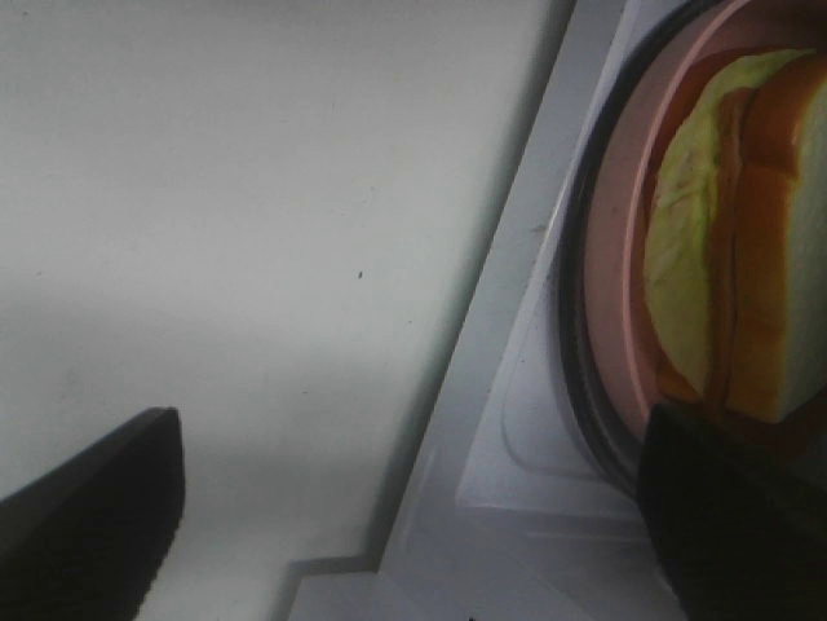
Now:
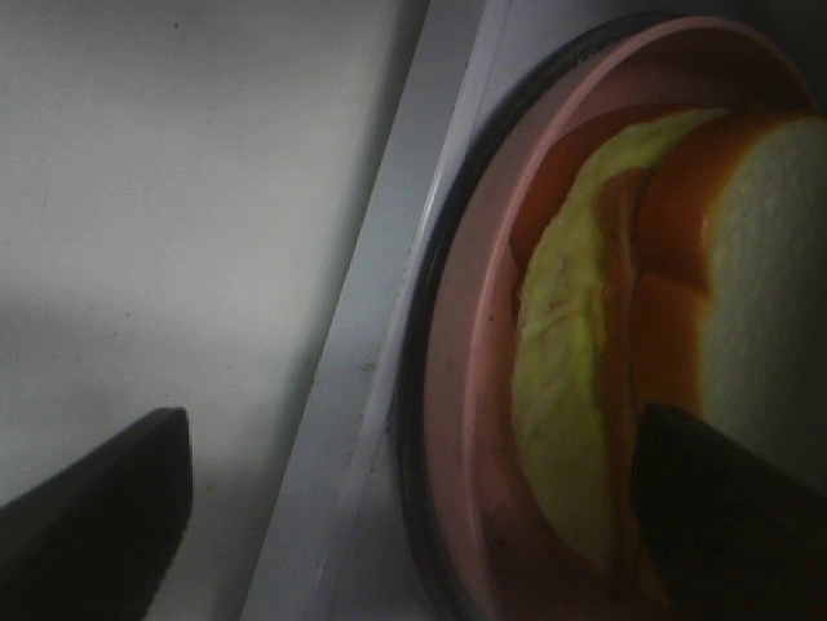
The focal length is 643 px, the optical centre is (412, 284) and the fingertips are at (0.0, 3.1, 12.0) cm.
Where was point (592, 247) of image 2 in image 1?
[711, 144]
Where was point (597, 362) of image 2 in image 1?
[708, 231]
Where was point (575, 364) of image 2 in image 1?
[692, 231]
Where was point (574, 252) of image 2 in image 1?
[698, 147]
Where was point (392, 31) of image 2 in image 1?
out of view
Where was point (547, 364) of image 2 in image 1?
[672, 229]
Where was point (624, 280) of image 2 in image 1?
[733, 167]
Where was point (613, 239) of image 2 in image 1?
[727, 138]
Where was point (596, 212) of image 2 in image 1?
[715, 118]
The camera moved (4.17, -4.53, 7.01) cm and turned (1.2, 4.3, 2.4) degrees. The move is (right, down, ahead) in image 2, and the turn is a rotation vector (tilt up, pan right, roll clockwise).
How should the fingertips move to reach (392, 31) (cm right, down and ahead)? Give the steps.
Same point in image 1: out of view, so can't triangulate
Depth ~ 22.2 cm
Right of the camera = (x - centre x) * depth / focal length = (392 - 412) * 22.2 / 643 = -0.7 cm
Down from the camera = (y - centre y) * depth / focal length = (31 - 284) * 22.2 / 643 = -8.7 cm
Offset = (right, down, depth) - fingertips = (-0.7, -8.7, 22.2) - (0.0, 3.1, 12.0) = (-0.7, -11.8, 10.2) cm
Would closing now pinch that exact spot? no
